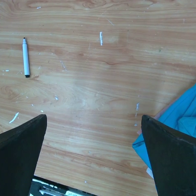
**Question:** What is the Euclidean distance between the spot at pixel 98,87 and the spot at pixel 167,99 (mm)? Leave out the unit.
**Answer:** 122

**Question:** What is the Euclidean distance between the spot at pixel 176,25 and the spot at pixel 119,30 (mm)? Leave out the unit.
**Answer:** 95

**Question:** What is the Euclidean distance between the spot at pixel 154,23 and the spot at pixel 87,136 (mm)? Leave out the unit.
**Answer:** 238

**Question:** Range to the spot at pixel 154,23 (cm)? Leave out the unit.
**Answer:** 27.5

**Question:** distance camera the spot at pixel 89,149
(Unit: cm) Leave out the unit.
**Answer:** 30.2

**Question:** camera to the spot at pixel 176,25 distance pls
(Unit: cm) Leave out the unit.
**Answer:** 26.7

